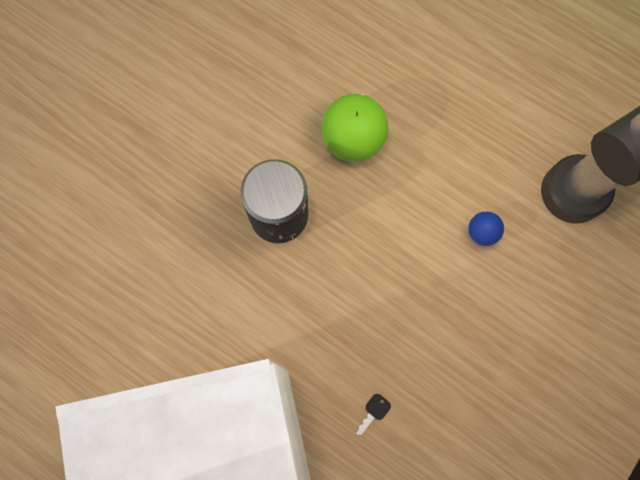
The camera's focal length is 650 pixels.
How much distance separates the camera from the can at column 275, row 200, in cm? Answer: 70.9
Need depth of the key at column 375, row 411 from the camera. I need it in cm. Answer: 76.4
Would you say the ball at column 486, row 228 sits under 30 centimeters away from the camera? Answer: nope
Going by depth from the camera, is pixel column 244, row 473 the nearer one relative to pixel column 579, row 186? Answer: yep
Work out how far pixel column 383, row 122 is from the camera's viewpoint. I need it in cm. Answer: 78.0
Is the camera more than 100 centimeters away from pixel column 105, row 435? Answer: nope
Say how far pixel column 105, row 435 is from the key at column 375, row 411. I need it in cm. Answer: 36.3
